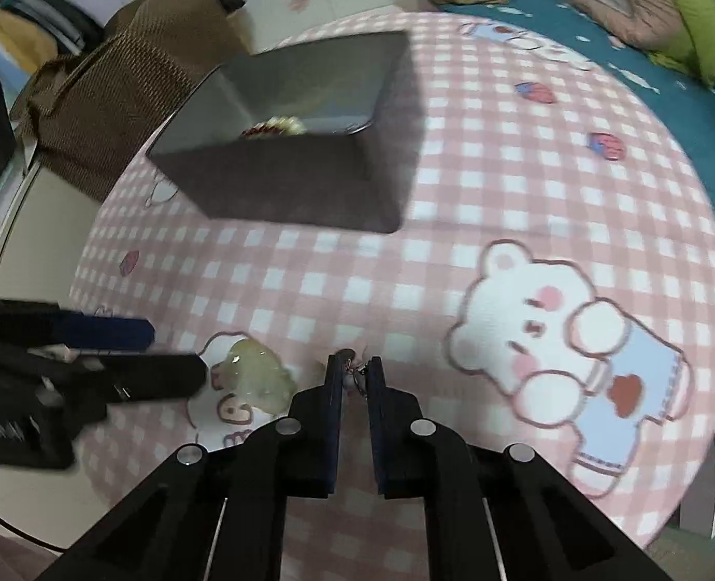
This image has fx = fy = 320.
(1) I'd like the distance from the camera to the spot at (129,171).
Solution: 28.4 cm
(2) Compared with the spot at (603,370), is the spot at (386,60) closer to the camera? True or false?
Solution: False
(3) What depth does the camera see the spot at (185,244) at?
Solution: 20.1 cm
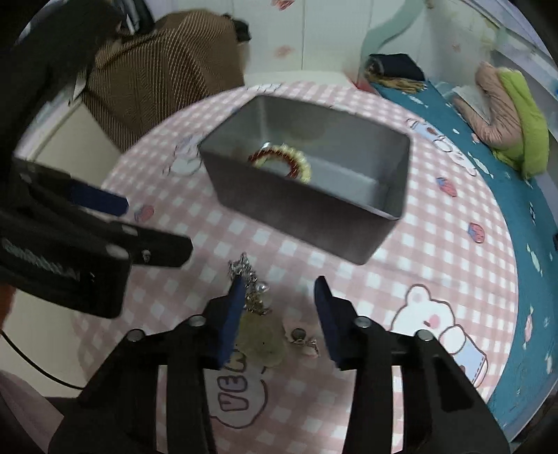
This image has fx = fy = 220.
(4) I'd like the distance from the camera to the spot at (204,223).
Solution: 18.5 cm
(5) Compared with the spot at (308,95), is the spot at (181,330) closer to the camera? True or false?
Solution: True
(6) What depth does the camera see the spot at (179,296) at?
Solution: 15.2 cm
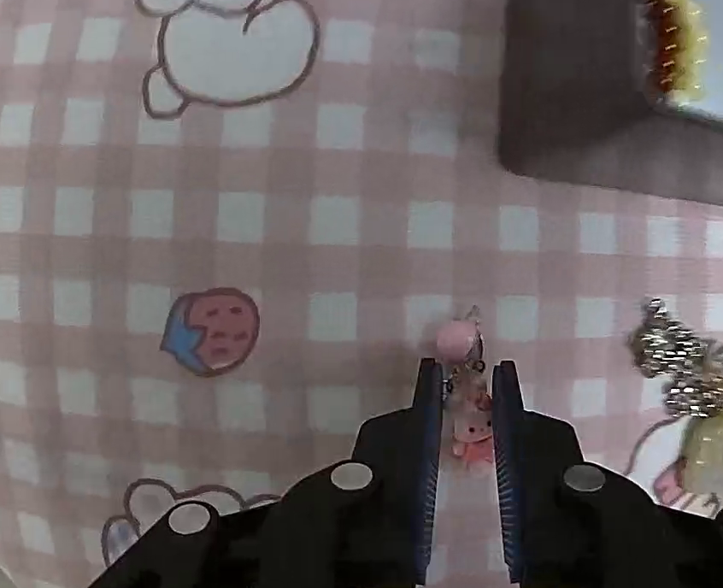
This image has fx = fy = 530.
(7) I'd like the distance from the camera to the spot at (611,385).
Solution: 13.9 cm
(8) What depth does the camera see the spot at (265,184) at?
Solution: 12.9 cm
